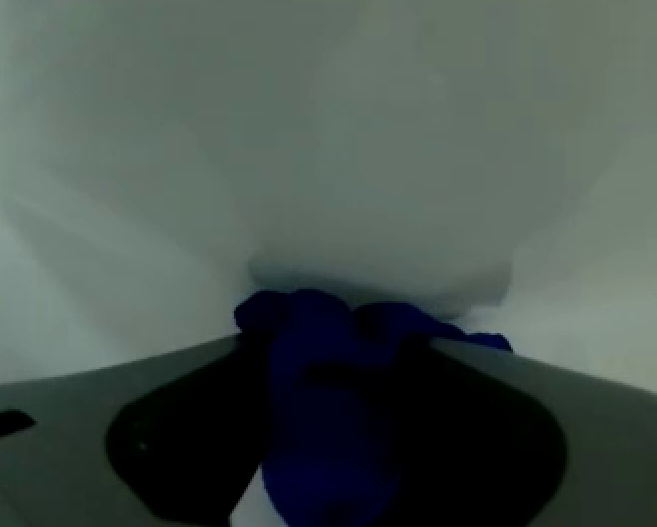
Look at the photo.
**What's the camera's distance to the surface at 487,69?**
0.062 m

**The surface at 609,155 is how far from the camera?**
0.072 m

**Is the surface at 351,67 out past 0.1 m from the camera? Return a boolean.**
false

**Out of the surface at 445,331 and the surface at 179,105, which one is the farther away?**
the surface at 445,331

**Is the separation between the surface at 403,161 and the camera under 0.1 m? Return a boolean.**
true

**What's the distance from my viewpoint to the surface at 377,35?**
0.059 m

